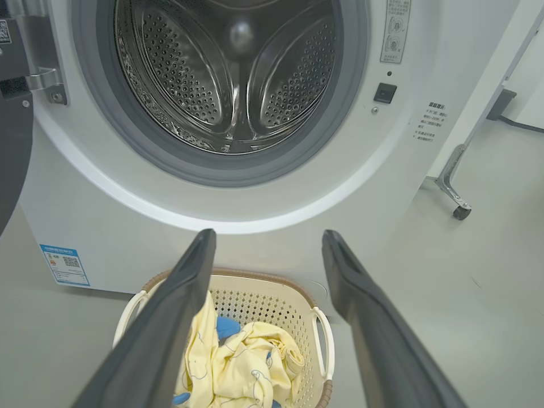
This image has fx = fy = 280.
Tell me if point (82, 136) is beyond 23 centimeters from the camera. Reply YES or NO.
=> YES
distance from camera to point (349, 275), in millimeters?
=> 84 millimeters
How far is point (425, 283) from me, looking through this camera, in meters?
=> 0.755 meters
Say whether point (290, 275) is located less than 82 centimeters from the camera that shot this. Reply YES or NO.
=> YES
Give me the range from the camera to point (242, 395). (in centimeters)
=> 39.7 centimeters
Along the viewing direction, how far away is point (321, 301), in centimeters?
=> 54.9 centimeters
